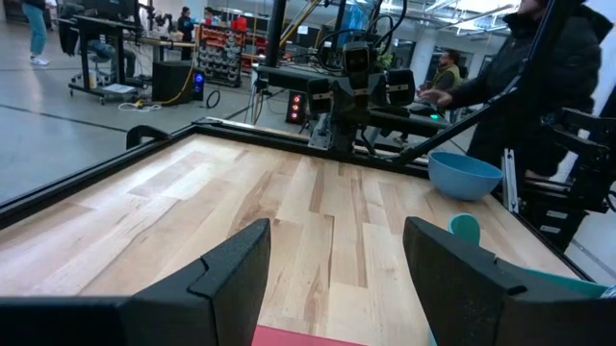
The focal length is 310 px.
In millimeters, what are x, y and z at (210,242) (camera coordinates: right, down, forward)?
(-123, 81, 381)

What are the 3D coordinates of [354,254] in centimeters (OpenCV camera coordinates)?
(5.8, 10.3, 41.0)

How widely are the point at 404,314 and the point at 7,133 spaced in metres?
3.744

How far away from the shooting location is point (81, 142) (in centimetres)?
285.1

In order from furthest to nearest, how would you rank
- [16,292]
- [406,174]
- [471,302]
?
[406,174], [16,292], [471,302]

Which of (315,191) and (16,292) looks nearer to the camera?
(16,292)

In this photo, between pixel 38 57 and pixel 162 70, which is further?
pixel 38 57

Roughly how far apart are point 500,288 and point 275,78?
124.1 centimetres

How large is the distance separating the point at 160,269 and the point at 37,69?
678.2 cm

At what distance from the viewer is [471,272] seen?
0.069 metres

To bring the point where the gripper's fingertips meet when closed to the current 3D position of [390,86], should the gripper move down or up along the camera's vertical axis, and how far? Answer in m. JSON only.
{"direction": "up", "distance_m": 0.181}

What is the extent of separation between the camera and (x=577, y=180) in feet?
2.397

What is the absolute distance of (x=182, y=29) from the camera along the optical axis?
4362 mm

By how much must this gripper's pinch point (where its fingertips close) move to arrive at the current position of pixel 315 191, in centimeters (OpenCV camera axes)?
(-0.2, 0.9, 46.2)

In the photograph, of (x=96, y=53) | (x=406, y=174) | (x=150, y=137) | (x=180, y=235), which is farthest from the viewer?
(x=96, y=53)

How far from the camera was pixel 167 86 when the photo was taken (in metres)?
4.343

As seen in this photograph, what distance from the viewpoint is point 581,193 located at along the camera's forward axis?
2.386 feet

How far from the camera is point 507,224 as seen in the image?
57.8cm

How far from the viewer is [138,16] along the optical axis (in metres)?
4.080

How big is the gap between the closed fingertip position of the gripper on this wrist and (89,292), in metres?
0.287

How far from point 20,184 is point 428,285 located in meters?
2.768

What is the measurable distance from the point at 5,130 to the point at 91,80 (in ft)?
5.807

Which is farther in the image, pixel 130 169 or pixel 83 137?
pixel 83 137

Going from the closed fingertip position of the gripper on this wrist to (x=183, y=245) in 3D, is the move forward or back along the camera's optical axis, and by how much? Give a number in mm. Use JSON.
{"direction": "forward", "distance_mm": 257}

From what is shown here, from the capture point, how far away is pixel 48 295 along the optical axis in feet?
0.895

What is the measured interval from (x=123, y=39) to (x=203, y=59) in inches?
40.82

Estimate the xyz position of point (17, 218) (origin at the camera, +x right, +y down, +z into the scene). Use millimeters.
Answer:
(-335, 49, 353)
